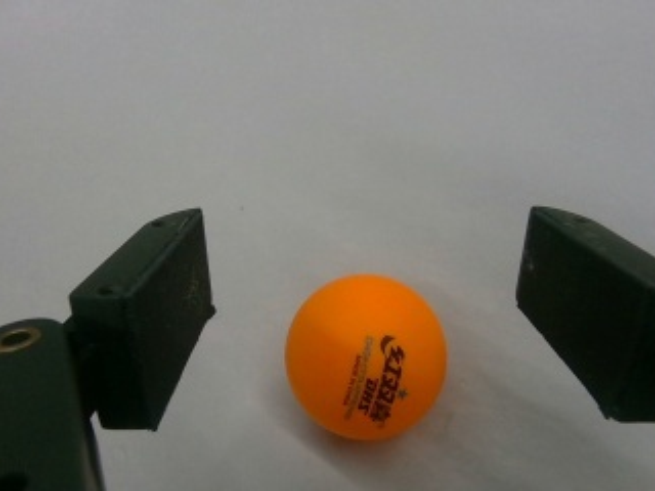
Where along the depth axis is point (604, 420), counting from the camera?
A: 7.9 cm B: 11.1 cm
B
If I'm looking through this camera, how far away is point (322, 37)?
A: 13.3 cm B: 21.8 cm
B
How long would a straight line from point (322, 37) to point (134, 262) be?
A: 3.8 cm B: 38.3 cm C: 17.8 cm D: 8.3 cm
C
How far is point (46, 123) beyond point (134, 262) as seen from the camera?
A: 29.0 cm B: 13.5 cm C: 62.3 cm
B
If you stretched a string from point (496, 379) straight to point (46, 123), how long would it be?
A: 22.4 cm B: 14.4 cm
A
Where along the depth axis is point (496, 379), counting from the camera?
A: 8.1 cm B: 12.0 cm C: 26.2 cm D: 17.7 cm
B
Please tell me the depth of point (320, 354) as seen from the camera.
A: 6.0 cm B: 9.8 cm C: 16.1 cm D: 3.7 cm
B
